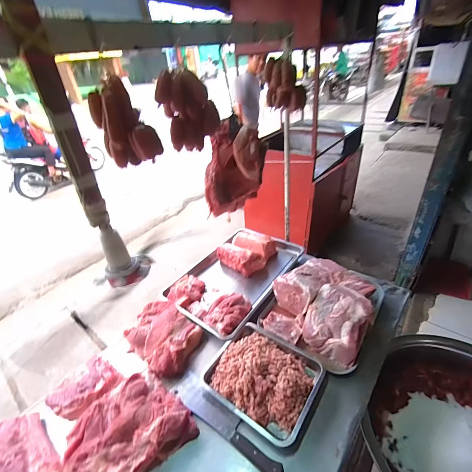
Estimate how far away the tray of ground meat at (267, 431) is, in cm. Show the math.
Endpoints: (218, 351), (309, 414)
Physical size ≈ 32.6 cm
Apparent size = sqrt((309 - 218)^2 + (414 - 351)^2) = 111 px
Focal length ≈ 260 px
Distance = focal length * physical size / apparent size = 260 * 32.6 / 111 = 76.4 cm
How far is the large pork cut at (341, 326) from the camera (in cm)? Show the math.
Endpoints: (354, 290), (327, 362)
Physical size ≈ 24.7 cm
Apparent size = sqrt((354 - 327)^2 + (362 - 290)^2) = 77 px
Distance = focal length * physical size / apparent size = 260 * 24.7 / 77 = 83.4 cm
